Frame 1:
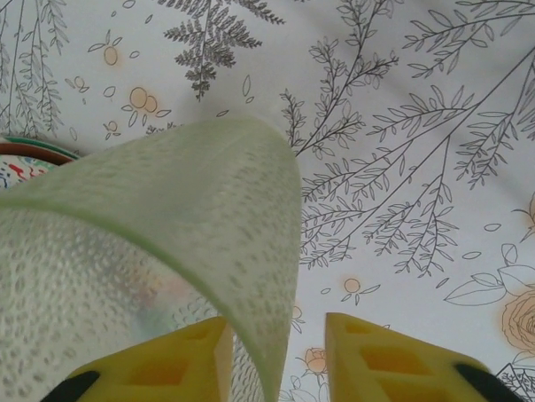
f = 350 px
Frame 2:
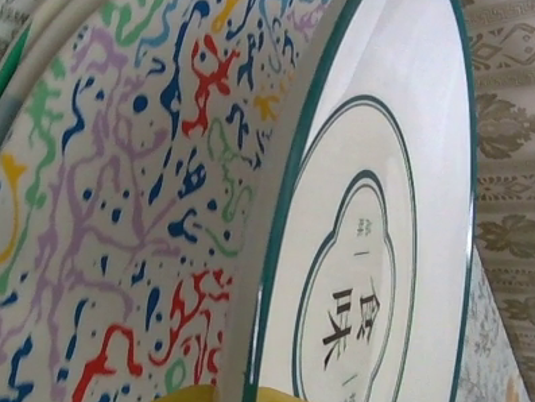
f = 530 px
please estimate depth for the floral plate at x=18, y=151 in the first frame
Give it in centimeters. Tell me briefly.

Roughly 19.2 cm from the viewpoint.

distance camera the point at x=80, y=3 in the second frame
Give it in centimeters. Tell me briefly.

12.5 cm from the camera.

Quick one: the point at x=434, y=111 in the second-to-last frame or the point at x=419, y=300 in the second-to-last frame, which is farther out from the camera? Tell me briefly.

The point at x=419, y=300 in the second-to-last frame sits farther back.

